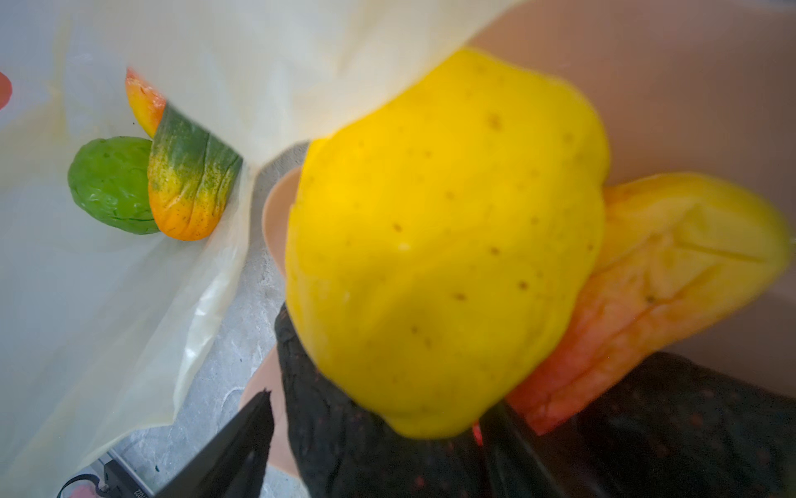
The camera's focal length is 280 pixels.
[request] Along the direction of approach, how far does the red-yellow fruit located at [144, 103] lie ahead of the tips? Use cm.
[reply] 15.2 centimeters.
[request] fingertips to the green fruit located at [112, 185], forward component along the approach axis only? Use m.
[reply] 0.140 meters.
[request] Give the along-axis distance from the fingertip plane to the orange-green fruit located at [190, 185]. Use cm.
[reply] 12.2 centimeters.
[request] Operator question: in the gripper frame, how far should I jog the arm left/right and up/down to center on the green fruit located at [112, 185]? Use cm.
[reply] 18.9 centimeters to the left / 3.6 centimeters up.
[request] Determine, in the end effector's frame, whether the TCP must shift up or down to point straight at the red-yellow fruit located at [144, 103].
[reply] Up.
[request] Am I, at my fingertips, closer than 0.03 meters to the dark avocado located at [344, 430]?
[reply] Yep.
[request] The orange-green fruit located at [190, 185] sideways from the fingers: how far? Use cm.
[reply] 12.1 centimeters to the left.
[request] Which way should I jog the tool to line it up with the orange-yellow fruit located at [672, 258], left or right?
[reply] Right.
